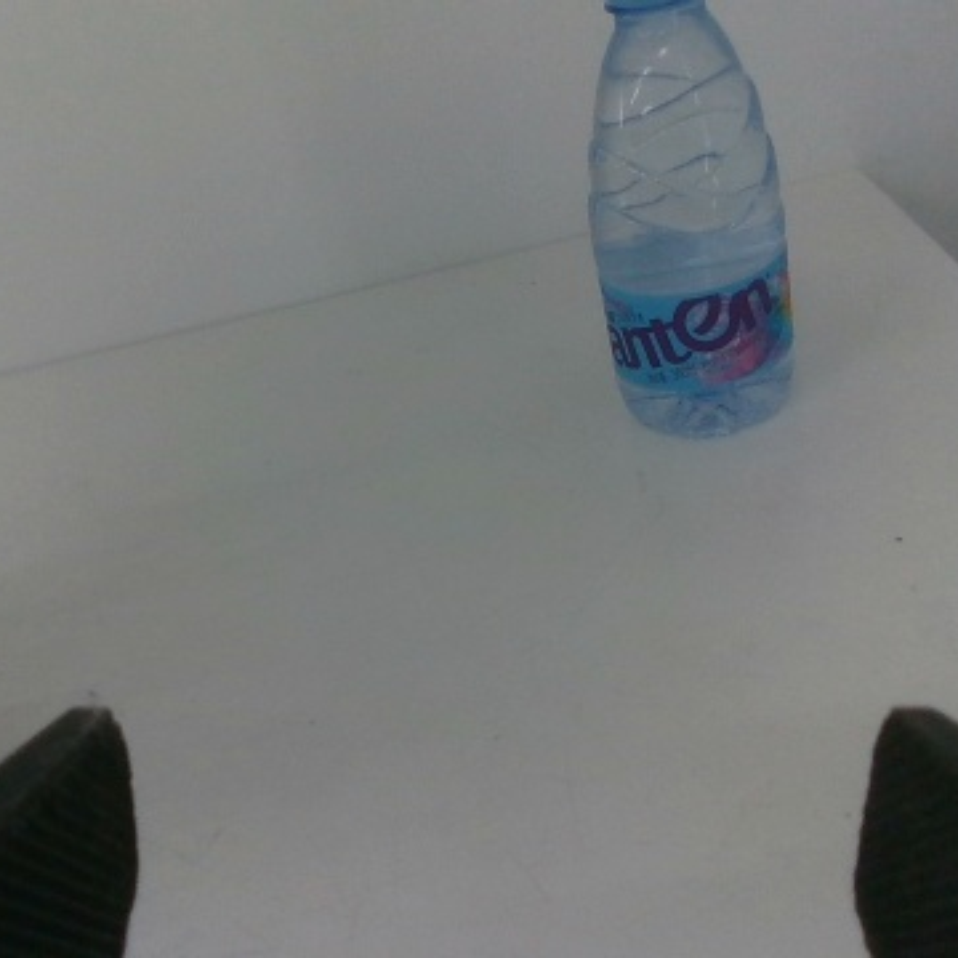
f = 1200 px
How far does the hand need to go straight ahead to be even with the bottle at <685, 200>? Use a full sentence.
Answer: Ignoring sideways offset, the bottle at <685, 200> is ahead of the fingertips along the gripper's pointing direction by 30.0cm.
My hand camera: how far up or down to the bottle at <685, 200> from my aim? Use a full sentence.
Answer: The TCP, moving up or down in the tool frame to center on the bottle at <685, 200>, needs to go 2.4cm up.
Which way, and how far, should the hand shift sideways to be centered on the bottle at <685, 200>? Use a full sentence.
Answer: The arm's lateral step to align the jaws with the bottle at <685, 200> is 7.5cm to the right.
